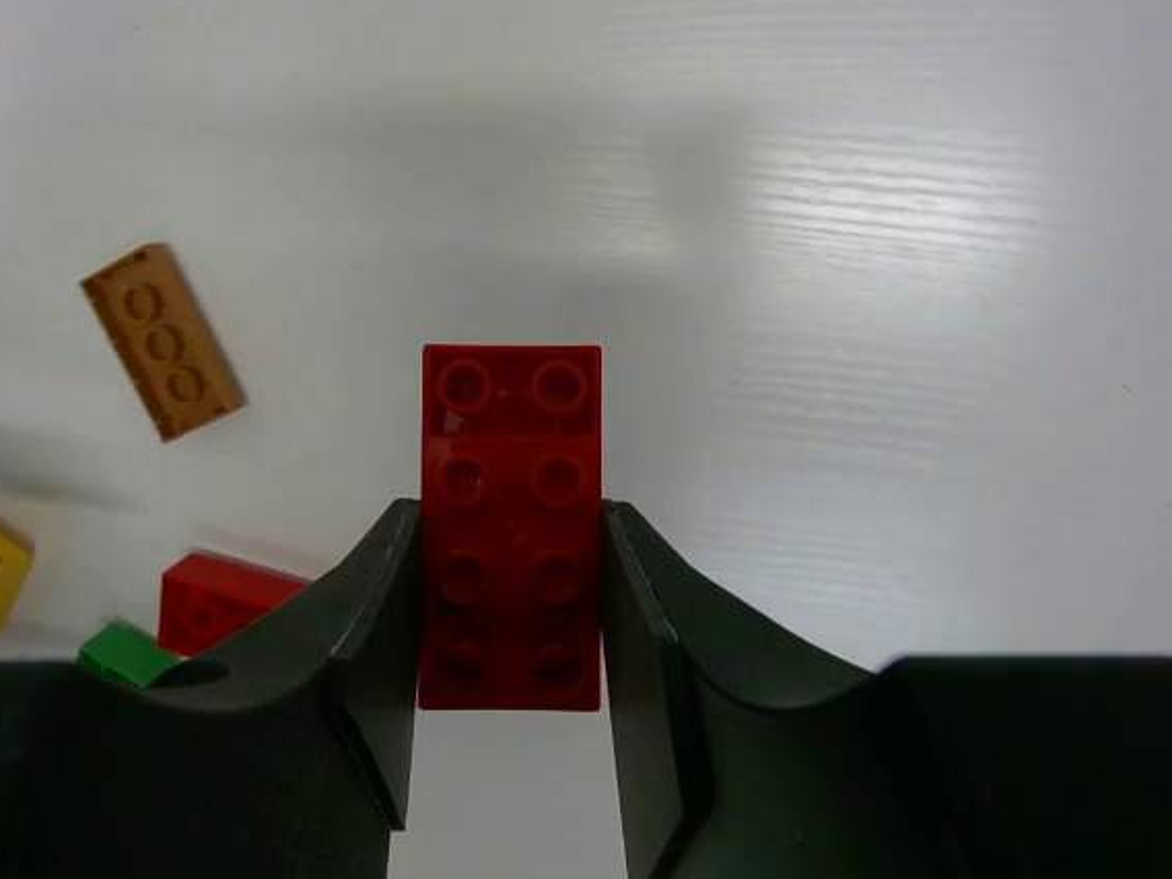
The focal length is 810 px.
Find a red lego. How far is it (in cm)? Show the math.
Pixel: (509, 414)
Opposite edges: (508, 706), (513, 346)
Size in the image = sqrt((513 - 508)^2 + (706 - 346)^2) = 360 px
Actual size ≈ 6.1 cm
Depth = focal length * actual size / size in the image = 810 * 6.1 / 360 = 13.7 cm
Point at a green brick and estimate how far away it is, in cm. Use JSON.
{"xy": [122, 653], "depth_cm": 30.9}
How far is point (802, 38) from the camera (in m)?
0.23
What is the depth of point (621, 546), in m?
0.12
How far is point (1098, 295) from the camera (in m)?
0.23
